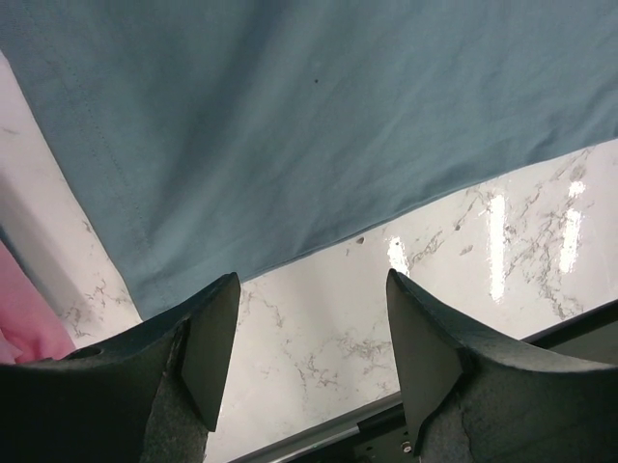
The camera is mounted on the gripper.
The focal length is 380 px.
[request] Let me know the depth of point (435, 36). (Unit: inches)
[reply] 7.5 in.
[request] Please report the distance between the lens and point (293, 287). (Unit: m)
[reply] 0.254 m.
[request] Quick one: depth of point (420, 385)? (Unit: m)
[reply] 0.104 m.
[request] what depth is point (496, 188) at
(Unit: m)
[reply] 0.254 m.
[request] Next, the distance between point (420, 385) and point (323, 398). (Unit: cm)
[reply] 24.6 cm.
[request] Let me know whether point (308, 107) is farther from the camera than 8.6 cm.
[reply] Yes.
